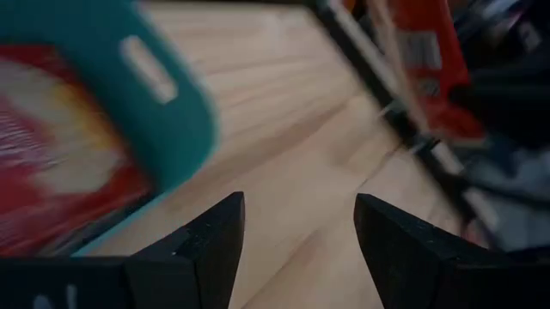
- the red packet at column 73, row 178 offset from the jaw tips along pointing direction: 74 mm
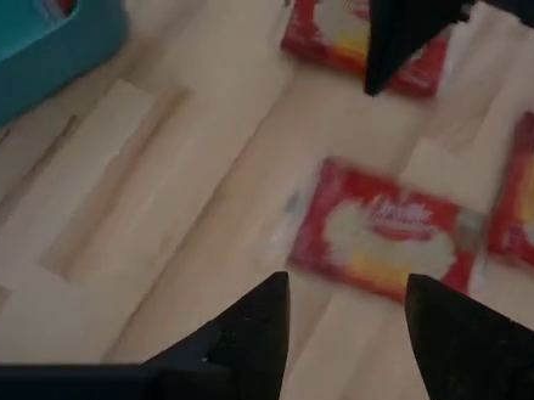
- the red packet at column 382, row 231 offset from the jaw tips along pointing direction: 249 mm
